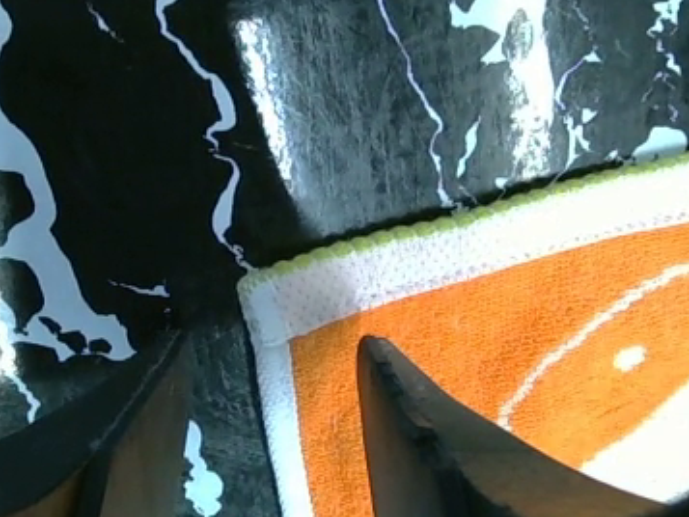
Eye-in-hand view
Is the camera closer to the spot at <176, 454> than to the spot at <657, 384>? Reply YES or NO.
Answer:
YES
Determine whether the spot at <516, 255> is positioned farther from the camera than the spot at <178, 164>. Reply YES or NO.
Answer:
YES
Camera-to-spot at <330, 249> range?
Answer:
About 152 mm
Tell me how far into the scene the spot at <585, 68> sits, measured from the camera.
Answer:
About 154 mm
What's the camera depth reading for the spot at <20, 116>?
Answer:
About 123 mm
Let me check the distance from the spot at <585, 68> to the spot at <516, 255>.
Answer:
About 40 mm
Estimate the distance that separates the spot at <176, 454> and the spot at <178, 164>.
Answer:
About 57 mm
